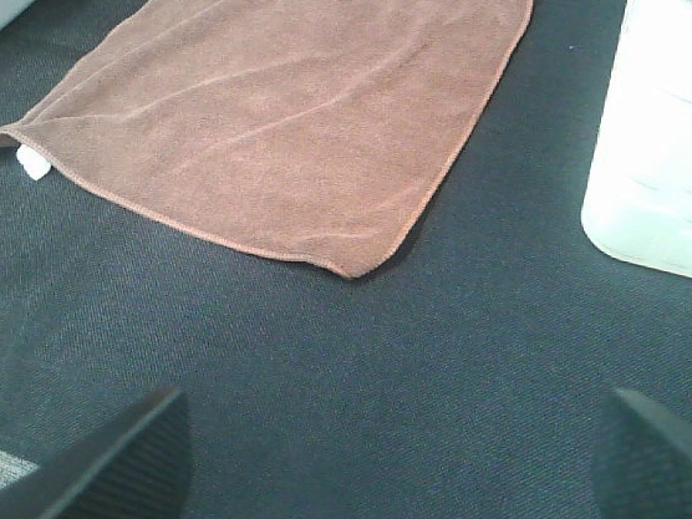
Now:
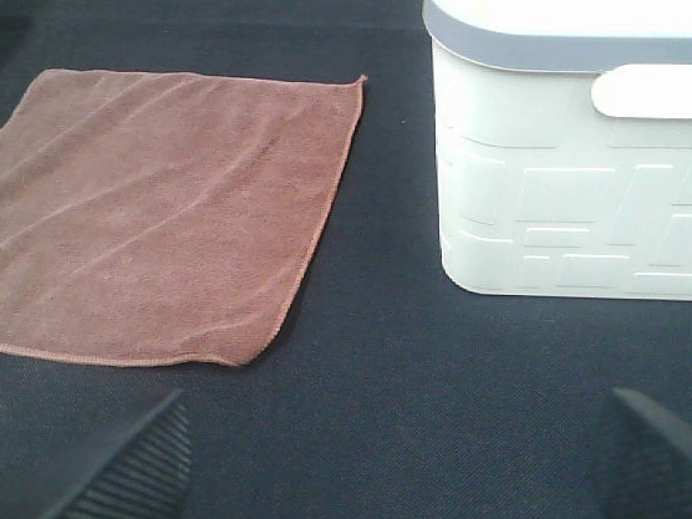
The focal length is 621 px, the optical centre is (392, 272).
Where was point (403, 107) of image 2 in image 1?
[575, 31]
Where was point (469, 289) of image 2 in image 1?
[606, 252]
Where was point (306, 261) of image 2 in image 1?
[436, 185]
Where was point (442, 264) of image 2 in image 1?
[581, 218]
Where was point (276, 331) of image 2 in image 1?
[393, 251]
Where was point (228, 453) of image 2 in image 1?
[325, 361]
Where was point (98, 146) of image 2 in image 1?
[251, 21]
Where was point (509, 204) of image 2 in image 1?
[685, 171]
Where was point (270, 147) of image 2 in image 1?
[422, 52]
